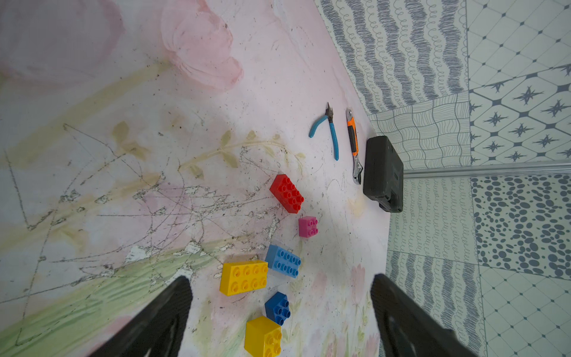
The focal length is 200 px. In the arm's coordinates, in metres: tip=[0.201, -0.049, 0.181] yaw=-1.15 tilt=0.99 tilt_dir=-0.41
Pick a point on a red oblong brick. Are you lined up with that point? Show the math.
Red oblong brick: pixel (287, 192)
Going straight down, the gripper lands at: (159, 241)
Gap right in the image ≈ 0.176 m
Gap up in the image ≈ 0.051 m
Image right, in the arm's axes = (cos(yaw), sin(yaw)) = (cos(-1.15), sin(-1.15)) = (0.408, -0.913)
Image up, in the arm's axes = (-sin(yaw), cos(yaw)) = (0.913, 0.408)
Move = gap right * image right + gap up * image up = 0.176 * (0.408, -0.913) + 0.051 * (0.913, 0.408) = (0.118, -0.140) m
Goal = tip + move = (0.201, -0.049) + (0.118, -0.140) = (0.319, -0.189) m
Distance to move = sqrt(0.118^2 + (-0.140)^2) = 0.183 m
Lined up (within 0.02 m)? 0.183 >= 0.02, so no
